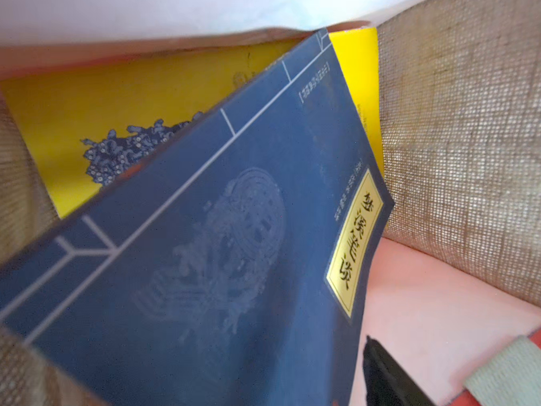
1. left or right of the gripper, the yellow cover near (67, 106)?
Left, as far as I can tell.
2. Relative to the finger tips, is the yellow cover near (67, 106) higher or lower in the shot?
In the shot, the yellow cover near (67, 106) appears higher than the finger tips.
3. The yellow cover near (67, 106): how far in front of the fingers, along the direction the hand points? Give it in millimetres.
Estimated 63 mm.
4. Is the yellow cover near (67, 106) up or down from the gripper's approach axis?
The gripper should go up.
